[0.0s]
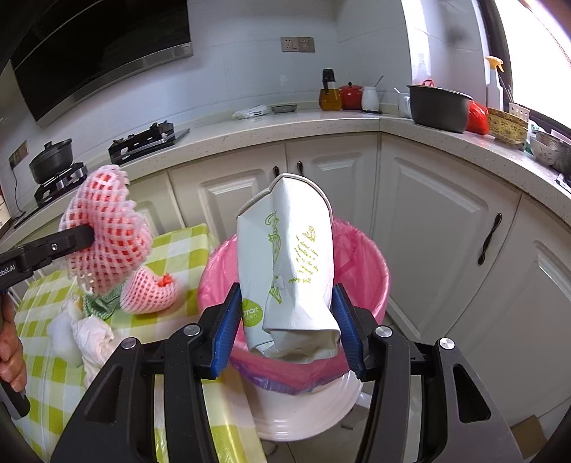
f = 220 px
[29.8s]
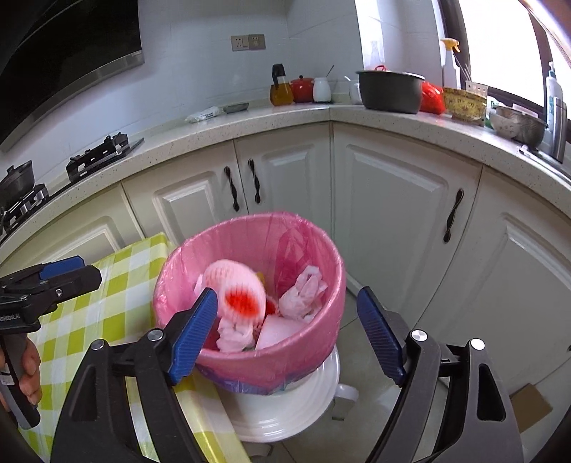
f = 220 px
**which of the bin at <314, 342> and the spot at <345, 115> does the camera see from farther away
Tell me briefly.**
Farther: the spot at <345, 115>

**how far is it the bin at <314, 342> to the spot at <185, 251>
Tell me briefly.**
Roughly 8.8 inches.

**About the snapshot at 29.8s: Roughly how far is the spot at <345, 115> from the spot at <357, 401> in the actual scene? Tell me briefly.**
Around 36.6 inches, point to point.

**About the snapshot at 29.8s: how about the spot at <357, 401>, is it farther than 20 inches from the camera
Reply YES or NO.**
YES

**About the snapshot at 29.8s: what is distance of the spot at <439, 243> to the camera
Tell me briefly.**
Somewhere near 16.6 inches.

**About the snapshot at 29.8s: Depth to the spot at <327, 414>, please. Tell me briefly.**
It's roughly 22.5 inches from the lens.

